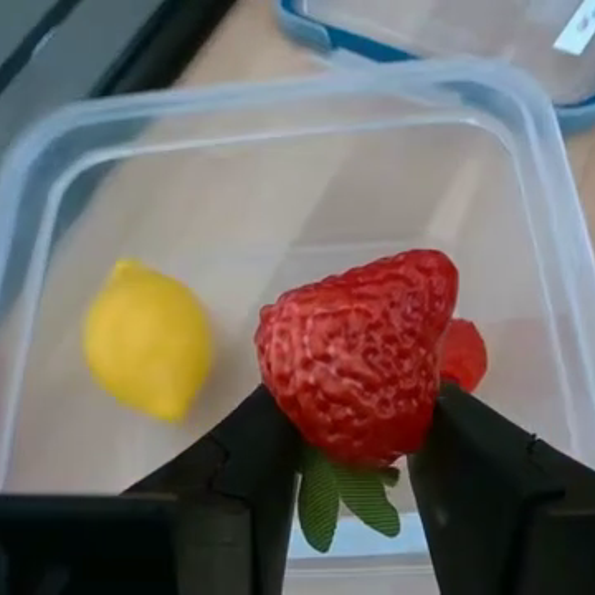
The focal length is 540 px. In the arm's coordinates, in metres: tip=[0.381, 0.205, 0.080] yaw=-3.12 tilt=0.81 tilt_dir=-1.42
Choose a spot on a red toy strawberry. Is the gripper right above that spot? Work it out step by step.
Red toy strawberry: pixel (361, 351)
Spot straight below the gripper: (355, 395)
Gap right in the picture ≈ 0.003 m
Gap up in the picture ≈ -0.005 m (measured parallel to the ground, though from here the point appears above the landing spot)
Picture right, in the arm's axes = (cos(yaw), sin(yaw)) = (cos(-3.12), sin(-3.12)) = (-1.000, -0.022)
Picture up, in the arm's axes = (-sin(yaw), cos(yaw)) = (0.022, -1.000)
Move = gap right * picture right + gap up * picture up = 0.003 * (-1.000, -0.022) + (-0.005) * (0.022, -1.000) = (-0.003, 0.005) m
Target = tip + move = (0.381, 0.205) + (-0.003, 0.005) = (0.378, 0.210) m
Distance to move = sqrt((-0.003)^2 + 0.005^2) = 0.006 m
Lined up (within 0.02 m)? 0.006 < 0.02, so yes
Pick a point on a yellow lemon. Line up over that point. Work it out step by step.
Yellow lemon: pixel (151, 337)
Spot straight below the gripper: (355, 395)
Gap right in the picture ≈ -0.064 m
Gap up in the picture ≈ 0.032 m
Picture right, in the arm's axes = (cos(yaw), sin(yaw)) = (cos(-3.12), sin(-3.12)) = (-1.000, -0.022)
Picture up, in the arm's axes = (-sin(yaw), cos(yaw)) = (0.022, -1.000)
Move = gap right * picture right + gap up * picture up = -0.064 * (-1.000, -0.022) + 0.032 * (0.022, -1.000) = (0.065, -0.031) m
Target = tip + move = (0.381, 0.205) + (0.065, -0.031) = (0.446, 0.174) m
Distance to move = sqrt(0.065^2 + (-0.031)^2) = 0.072 m
Lined up to begin with (within 0.02 m)? 0.072 >= 0.02, so no
